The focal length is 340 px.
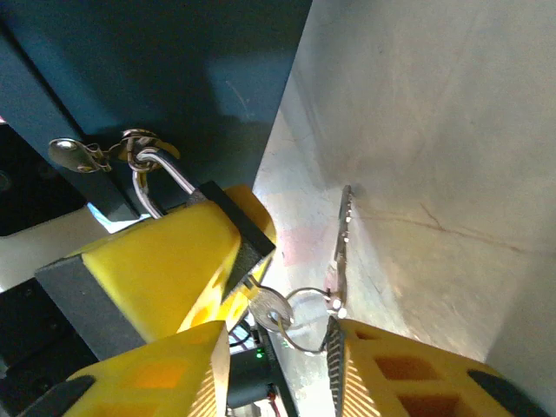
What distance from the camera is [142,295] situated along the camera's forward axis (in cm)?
8.4

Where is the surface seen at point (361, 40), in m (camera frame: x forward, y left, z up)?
(0.084, -0.022, 0.042)

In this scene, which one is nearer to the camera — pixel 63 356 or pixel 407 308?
pixel 407 308

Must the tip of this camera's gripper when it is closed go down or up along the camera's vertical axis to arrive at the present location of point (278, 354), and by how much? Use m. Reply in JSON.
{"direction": "down", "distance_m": 0.131}

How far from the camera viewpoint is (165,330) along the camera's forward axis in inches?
3.29

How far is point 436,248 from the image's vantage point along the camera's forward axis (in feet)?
0.238

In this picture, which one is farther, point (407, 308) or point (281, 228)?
point (281, 228)

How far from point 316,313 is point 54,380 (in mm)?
117

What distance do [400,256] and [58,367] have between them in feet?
0.388

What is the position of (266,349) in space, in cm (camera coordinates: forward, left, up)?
(43.2, 1.0, -17.8)

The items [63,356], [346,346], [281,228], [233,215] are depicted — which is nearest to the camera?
[346,346]

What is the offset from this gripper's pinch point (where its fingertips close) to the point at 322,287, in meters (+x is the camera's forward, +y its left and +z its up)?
(0.066, -0.021, -0.001)

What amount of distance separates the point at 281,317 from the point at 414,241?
52 mm

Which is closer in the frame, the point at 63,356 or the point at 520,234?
the point at 520,234

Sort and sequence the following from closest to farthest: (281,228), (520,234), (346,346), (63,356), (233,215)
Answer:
(520,234) → (346,346) → (233,215) → (63,356) → (281,228)

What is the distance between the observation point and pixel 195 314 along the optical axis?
8.8 cm

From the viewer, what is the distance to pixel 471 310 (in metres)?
0.065

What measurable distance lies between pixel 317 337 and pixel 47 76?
0.168 meters

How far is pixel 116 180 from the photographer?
12.8 cm

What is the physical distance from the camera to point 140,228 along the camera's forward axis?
90mm

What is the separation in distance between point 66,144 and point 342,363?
99mm

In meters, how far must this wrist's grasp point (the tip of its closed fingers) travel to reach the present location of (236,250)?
0.027

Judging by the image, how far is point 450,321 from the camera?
7.2 cm

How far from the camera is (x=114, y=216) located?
6.11 inches

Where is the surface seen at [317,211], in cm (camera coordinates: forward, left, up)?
(14.7, -1.9, -0.1)

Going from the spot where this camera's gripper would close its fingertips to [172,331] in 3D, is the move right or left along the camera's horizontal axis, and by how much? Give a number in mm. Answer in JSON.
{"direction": "left", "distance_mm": 26}

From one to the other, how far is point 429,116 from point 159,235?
0.068 m
